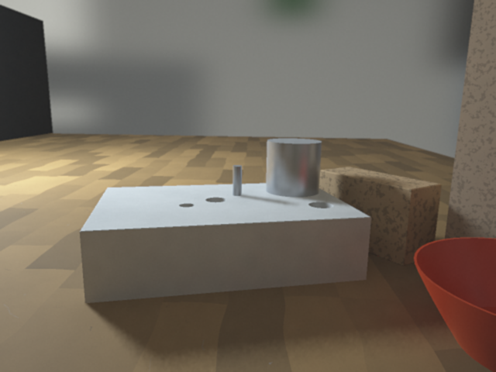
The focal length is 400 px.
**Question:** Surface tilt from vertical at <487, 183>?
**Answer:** 0 deg.

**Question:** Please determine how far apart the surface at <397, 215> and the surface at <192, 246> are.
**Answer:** 0.148 m.

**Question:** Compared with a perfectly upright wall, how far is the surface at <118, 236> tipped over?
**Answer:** 0 deg.

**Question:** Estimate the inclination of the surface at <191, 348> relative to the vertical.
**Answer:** 90 deg.

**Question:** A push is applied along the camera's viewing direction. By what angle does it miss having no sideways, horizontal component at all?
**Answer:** 78 deg.

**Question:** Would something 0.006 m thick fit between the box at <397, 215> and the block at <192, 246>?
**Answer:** Nope.

